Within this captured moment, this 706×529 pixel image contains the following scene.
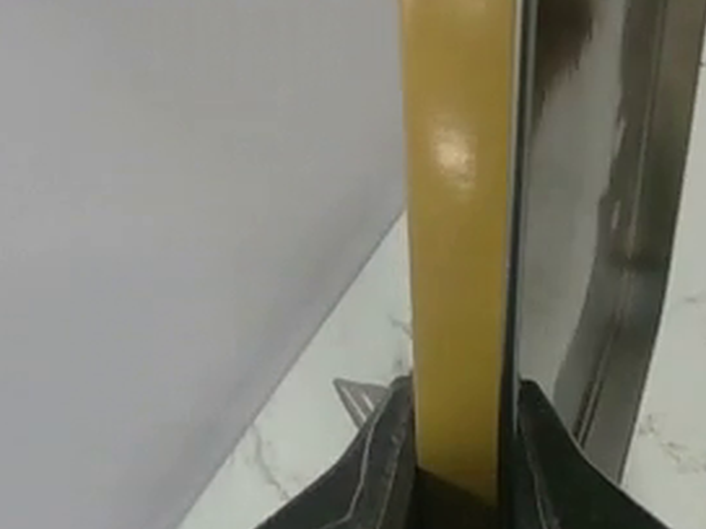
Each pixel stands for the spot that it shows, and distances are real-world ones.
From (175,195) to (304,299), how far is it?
0.12 m

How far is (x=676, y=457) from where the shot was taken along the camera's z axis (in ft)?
1.28

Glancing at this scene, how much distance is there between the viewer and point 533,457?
108 millimetres

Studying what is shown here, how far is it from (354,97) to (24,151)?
182 millimetres

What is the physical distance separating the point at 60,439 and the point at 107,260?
0.531 feet

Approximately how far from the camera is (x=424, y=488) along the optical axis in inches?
4.43

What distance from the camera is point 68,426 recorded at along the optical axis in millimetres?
716

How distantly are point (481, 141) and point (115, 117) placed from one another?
0.51m

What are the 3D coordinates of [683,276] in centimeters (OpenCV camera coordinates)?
(14.0, 0.5, 41.4)

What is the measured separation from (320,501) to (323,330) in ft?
1.89

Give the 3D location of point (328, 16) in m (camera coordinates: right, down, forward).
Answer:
(-0.012, -0.135, 0.556)

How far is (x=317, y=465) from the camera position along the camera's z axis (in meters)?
0.63

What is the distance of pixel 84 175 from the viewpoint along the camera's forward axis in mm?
592

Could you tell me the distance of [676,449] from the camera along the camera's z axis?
393mm

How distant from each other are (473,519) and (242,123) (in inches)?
19.42

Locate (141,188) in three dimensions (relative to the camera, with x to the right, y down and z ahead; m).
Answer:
(-0.120, -0.044, 0.605)

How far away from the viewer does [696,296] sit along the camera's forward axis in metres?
0.41

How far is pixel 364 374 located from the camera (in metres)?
0.61
